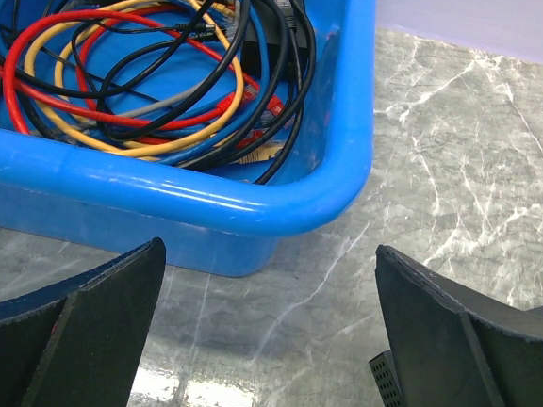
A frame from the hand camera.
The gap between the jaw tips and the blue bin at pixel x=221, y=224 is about 4 cm.
